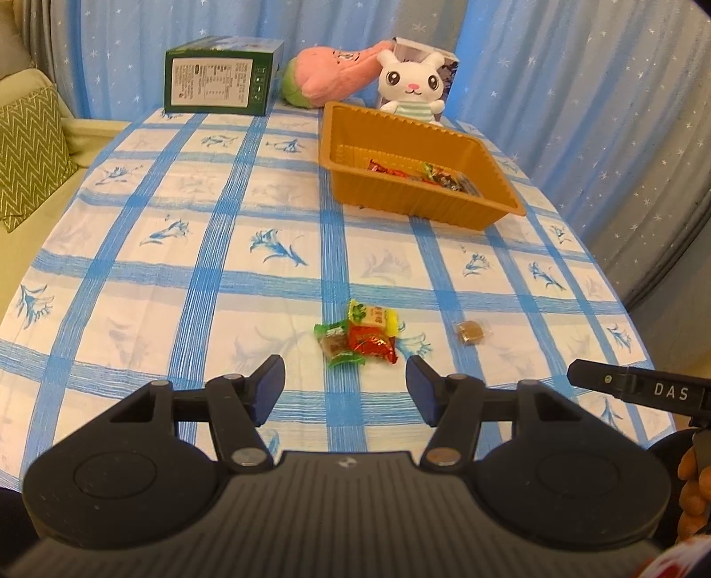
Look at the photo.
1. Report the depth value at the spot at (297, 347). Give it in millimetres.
262
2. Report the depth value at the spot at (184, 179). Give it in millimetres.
378
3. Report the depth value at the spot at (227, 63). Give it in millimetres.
465
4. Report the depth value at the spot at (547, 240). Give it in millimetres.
476
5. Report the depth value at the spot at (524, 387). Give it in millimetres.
86
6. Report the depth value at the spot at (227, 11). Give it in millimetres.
648
